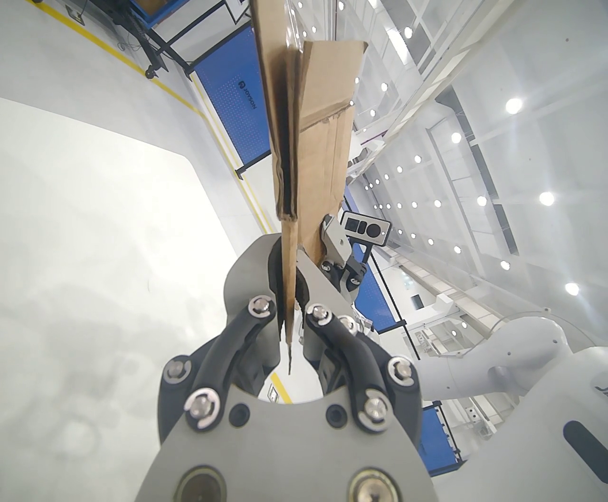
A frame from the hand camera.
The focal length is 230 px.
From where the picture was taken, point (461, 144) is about 4.3 m away.
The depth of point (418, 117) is 4.9 m.
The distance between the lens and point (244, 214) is 2.7 m.
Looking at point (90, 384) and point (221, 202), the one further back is point (221, 202).
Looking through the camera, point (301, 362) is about 2.3 m away.
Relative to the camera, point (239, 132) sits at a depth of 3.0 m.
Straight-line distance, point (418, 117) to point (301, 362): 5.6 m.
